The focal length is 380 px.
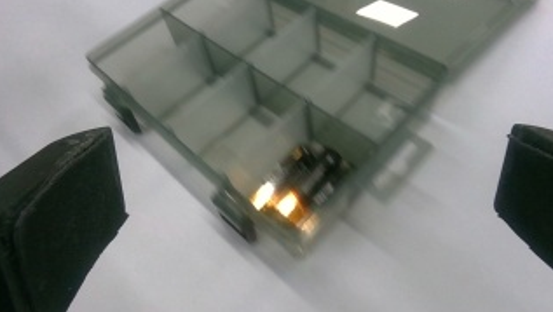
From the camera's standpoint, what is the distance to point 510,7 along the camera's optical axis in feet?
0.889

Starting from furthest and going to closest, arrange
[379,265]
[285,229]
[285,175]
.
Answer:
[285,175]
[379,265]
[285,229]

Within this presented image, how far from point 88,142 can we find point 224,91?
156 mm

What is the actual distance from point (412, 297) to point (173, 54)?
0.201 meters

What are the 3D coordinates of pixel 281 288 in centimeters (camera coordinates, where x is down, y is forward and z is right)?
(6.8, 19.7, 0.3)

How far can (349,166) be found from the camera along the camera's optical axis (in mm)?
219

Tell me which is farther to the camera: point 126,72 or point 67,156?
point 126,72

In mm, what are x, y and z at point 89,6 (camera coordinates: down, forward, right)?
(-146, 366, -182)

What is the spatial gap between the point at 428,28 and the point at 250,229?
0.664ft

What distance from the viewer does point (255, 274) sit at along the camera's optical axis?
20.3 cm

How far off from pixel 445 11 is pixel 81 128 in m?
0.289

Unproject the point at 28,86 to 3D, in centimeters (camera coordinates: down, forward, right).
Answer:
(-5.8, 31.4, -20.6)

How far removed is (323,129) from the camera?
0.217m

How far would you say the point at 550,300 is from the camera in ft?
0.574

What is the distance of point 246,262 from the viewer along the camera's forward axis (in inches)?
8.16

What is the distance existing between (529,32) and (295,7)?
0.168m

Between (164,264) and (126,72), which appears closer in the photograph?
(164,264)

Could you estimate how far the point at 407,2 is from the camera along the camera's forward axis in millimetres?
299

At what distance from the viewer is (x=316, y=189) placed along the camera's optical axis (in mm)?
208

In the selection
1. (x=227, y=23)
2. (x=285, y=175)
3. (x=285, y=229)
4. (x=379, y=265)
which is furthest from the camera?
(x=227, y=23)

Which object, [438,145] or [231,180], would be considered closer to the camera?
[231,180]

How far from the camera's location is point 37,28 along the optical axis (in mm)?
358

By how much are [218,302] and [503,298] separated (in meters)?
0.138
